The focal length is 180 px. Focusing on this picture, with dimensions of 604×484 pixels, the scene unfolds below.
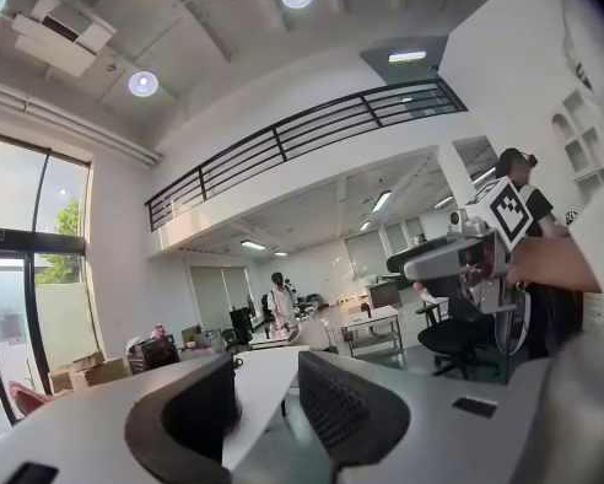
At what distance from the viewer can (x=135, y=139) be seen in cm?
314.5

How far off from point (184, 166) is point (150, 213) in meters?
1.287

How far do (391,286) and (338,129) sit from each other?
3.979m

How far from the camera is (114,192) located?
8.316 feet

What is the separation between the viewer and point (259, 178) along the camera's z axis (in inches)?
104.77

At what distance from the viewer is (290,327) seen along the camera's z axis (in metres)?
2.685

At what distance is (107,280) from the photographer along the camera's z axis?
1.995 m

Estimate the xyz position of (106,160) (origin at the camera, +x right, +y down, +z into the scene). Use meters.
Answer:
(-3.878, -1.879, 2.418)

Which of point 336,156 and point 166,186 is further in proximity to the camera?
point 166,186

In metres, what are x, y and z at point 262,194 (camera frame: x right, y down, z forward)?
(-0.561, -0.695, 2.629)

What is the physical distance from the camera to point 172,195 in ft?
10.538

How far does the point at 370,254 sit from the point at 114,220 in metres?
6.636

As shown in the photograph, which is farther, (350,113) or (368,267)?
(368,267)

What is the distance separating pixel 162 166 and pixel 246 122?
2257 mm

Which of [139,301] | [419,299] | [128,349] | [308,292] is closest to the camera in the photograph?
[128,349]

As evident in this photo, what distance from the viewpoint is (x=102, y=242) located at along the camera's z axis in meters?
2.087

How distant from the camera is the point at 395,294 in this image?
4.735 metres

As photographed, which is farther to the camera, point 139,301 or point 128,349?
point 139,301

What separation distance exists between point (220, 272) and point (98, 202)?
12.892ft

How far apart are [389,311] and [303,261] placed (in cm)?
403.7

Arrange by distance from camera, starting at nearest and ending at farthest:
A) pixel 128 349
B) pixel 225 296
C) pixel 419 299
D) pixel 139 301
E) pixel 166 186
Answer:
1. pixel 128 349
2. pixel 139 301
3. pixel 166 186
4. pixel 419 299
5. pixel 225 296

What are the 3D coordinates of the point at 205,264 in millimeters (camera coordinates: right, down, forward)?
(-2748, 622, 4819)

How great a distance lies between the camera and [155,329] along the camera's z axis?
208.8 cm
